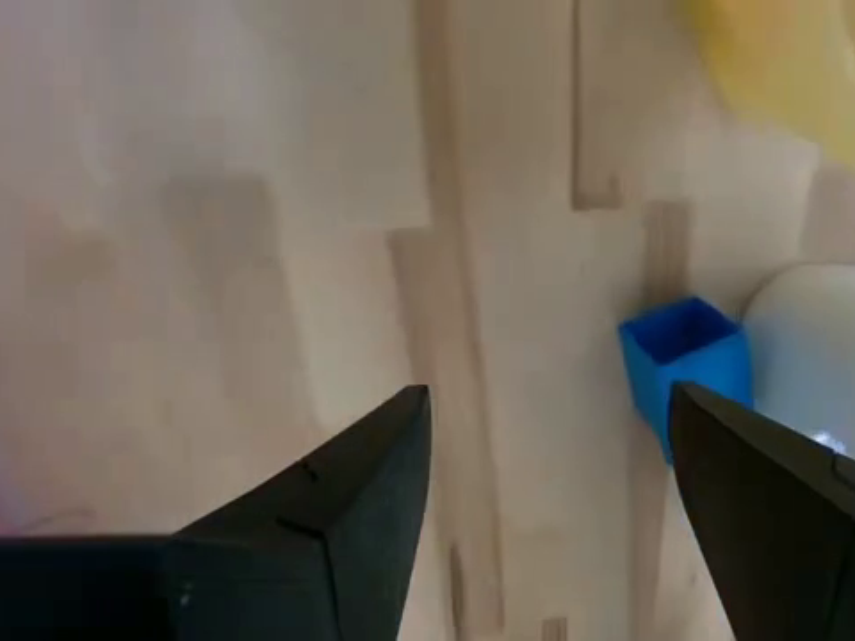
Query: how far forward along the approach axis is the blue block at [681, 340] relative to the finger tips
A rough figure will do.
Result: 8 cm
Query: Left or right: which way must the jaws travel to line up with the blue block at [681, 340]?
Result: Right
